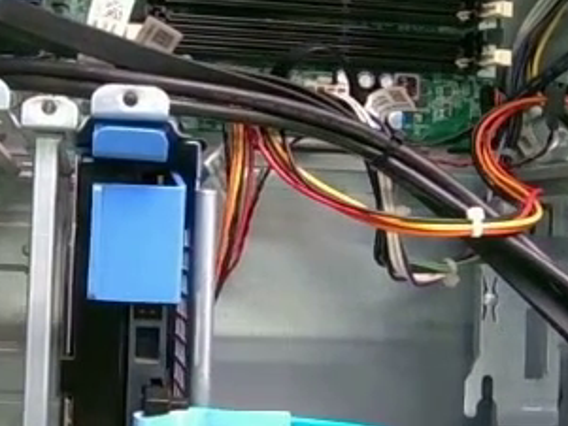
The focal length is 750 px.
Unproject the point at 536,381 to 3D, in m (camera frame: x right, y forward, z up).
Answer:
(0.093, 0.296, -0.063)

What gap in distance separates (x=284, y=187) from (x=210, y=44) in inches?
2.84

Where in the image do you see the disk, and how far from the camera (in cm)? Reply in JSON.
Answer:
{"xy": [133, 242], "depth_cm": 16.2}

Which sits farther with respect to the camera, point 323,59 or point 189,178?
point 323,59

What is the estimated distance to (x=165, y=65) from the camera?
0.23 meters

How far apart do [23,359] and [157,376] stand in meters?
0.15

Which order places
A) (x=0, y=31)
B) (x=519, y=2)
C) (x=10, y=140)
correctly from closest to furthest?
(x=10, y=140)
(x=0, y=31)
(x=519, y=2)

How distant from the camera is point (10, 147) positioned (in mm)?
213

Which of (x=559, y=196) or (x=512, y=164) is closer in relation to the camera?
(x=559, y=196)

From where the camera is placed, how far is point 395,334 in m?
0.35

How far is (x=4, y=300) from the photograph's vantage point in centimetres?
29.8

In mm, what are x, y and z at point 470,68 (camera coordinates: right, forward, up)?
(78, 335, 62)

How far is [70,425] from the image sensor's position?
16.2 centimetres

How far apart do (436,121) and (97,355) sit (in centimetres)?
21.5

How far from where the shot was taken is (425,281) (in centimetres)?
30.4

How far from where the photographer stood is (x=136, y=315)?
167mm

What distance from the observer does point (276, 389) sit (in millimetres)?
329

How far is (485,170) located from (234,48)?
0.11 meters
